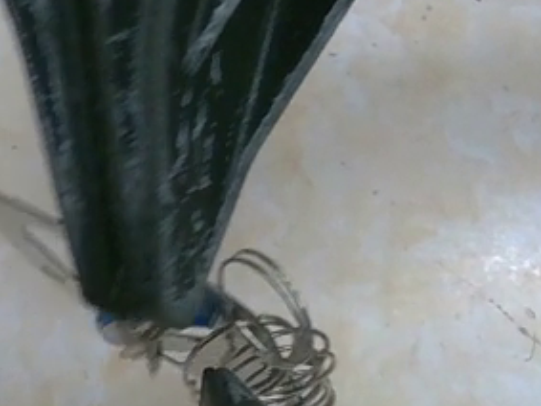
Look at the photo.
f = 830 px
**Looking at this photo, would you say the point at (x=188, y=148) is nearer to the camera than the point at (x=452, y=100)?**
yes

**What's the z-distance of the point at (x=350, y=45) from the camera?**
around 39.7cm

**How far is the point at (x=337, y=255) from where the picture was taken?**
around 36.3cm

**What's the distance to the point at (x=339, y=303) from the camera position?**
around 35.5cm

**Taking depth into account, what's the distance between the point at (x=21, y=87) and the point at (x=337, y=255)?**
around 17.1cm

